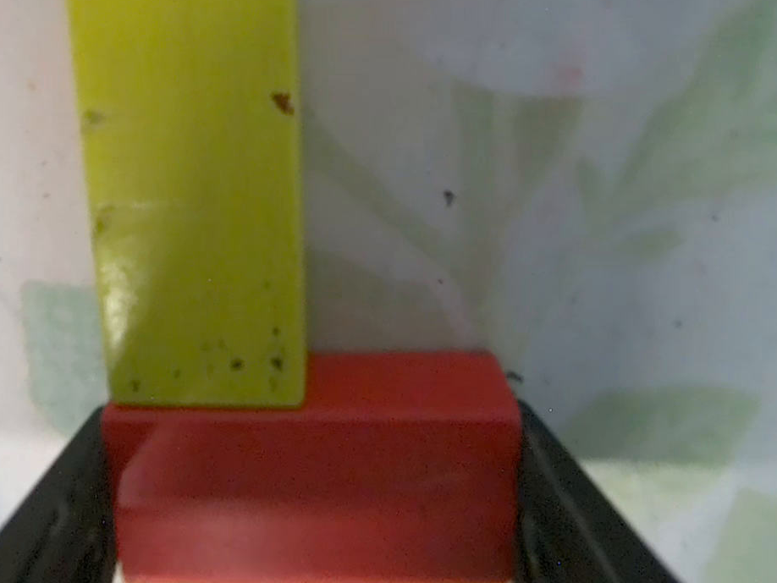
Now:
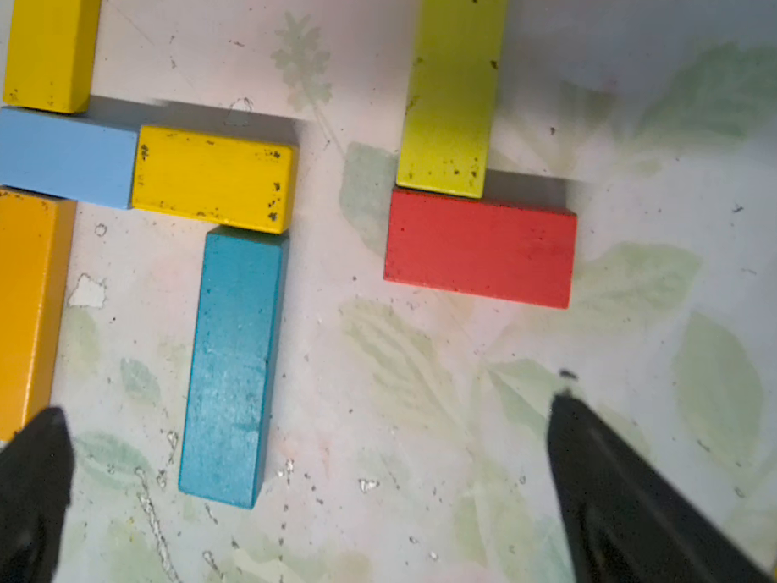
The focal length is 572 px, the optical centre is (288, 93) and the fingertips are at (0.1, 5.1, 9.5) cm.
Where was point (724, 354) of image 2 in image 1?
out of view
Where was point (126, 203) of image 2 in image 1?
out of view
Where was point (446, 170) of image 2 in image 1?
[213, 363]
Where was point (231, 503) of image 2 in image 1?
out of view
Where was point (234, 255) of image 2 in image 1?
out of view
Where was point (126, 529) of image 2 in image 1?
out of view
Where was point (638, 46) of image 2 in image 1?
out of view
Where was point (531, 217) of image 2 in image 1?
[416, 428]
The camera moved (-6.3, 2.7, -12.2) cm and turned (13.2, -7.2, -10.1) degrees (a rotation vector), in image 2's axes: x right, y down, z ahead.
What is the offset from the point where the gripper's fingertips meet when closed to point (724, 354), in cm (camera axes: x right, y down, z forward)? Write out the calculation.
Same point in image 1: out of view, so can't triangulate
Estimated depth ≈ 18.9 cm
Right of the camera ≈ 14.5 cm
Down from the camera ≈ 8.0 cm
From the fingertips = (right, down, depth) - fingertips = (14.5, 8.0, 18.9) - (0.1, 5.1, 9.5) = (14.4, 2.9, 9.4) cm
Is that point where the fingertips would close? no
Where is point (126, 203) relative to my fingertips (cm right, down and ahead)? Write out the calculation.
Same point in image 1: out of view, so can't triangulate
Estimated depth ≈ 21.6 cm
Right of the camera ≈ -6.1 cm
Down from the camera ≈ 3.9 cm
From the fingertips = (right, down, depth) - fingertips = (-6.1, 3.9, 21.6) - (0.1, 5.1, 9.5) = (-6.2, -1.2, 12.1) cm
Is that point where the fingertips would close? no
